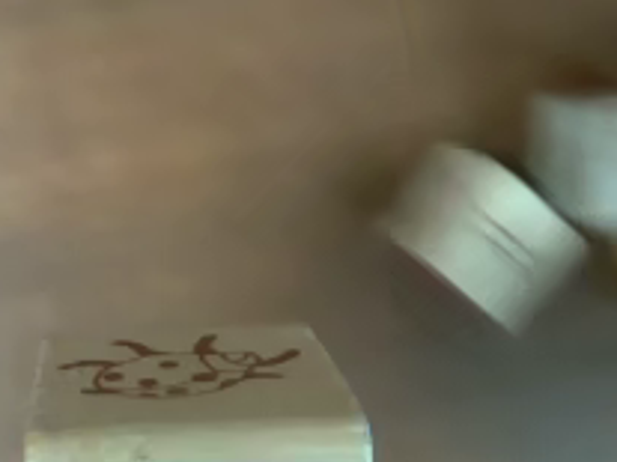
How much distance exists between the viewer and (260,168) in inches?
9.80

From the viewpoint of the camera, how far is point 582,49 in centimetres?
26.7

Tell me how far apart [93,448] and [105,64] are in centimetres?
16.2

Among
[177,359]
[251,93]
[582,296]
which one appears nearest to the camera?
[177,359]

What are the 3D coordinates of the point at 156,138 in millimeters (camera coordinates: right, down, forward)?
(-38, -23, 239)

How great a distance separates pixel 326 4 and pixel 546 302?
4.20 inches

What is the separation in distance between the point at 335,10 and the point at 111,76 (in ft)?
0.192

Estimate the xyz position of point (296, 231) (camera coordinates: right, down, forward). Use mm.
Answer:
(-4, 0, 256)

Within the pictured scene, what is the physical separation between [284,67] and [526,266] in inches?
3.03

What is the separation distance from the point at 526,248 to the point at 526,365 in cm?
5.6

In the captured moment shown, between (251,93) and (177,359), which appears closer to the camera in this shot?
(177,359)

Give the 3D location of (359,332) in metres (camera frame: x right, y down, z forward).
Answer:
(0.013, 0.028, 0.268)

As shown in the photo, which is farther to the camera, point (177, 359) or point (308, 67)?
point (308, 67)

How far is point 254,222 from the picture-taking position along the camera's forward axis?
25.2cm

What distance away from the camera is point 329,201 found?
0.256 m

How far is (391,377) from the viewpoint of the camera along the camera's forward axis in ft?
0.901

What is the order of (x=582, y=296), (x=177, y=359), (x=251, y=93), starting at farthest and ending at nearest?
(x=582, y=296), (x=251, y=93), (x=177, y=359)

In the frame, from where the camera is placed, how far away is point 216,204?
248mm

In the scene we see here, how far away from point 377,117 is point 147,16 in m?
0.065

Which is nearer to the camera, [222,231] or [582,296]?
[222,231]

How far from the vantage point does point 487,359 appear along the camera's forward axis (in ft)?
0.926

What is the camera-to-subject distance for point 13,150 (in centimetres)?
22.9

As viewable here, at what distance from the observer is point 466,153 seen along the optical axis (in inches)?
10.23
